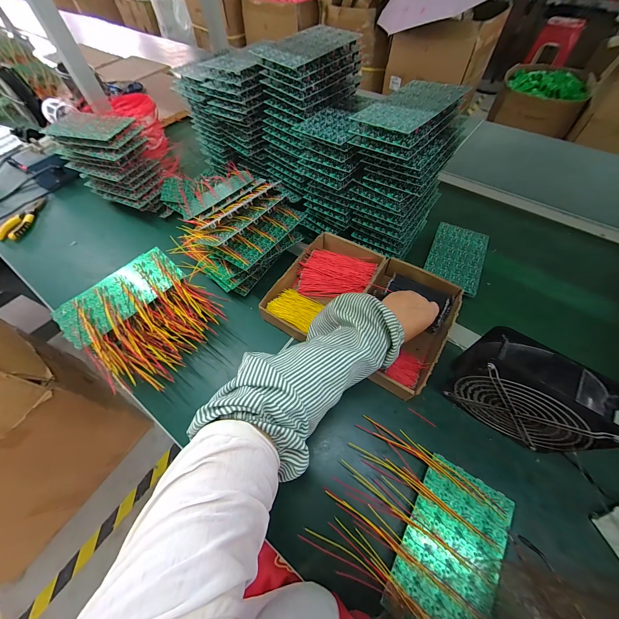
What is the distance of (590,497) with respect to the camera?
347 millimetres

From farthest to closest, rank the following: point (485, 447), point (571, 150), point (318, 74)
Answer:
point (571, 150)
point (318, 74)
point (485, 447)

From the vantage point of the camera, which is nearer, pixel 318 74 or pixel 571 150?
pixel 318 74

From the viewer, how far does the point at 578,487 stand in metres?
0.357

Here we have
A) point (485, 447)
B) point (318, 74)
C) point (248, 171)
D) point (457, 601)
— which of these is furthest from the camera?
point (248, 171)

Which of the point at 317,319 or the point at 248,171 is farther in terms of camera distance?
the point at 248,171

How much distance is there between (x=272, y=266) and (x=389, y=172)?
28.5 centimetres

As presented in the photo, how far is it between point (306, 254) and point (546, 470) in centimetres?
50.8

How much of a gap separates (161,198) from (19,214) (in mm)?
387

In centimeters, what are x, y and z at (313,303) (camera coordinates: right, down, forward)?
(0.8, -1.2, 51.2)

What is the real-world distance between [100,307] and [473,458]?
622mm

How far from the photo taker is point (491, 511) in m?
0.337

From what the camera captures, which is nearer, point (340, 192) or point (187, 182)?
point (340, 192)

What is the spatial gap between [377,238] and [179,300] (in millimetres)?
401

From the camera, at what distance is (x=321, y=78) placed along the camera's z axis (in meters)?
0.459

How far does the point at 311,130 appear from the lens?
1.473 feet

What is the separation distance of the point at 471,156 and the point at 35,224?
1460mm

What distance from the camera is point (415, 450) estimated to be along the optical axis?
367 mm

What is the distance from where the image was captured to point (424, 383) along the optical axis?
1.298 feet

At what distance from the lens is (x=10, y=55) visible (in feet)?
3.340

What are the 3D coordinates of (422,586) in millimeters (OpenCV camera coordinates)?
(129, 318, 303)

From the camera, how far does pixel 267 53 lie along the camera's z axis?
437mm

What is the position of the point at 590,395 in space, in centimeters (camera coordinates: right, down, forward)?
(36.0, 11.1, 33.8)
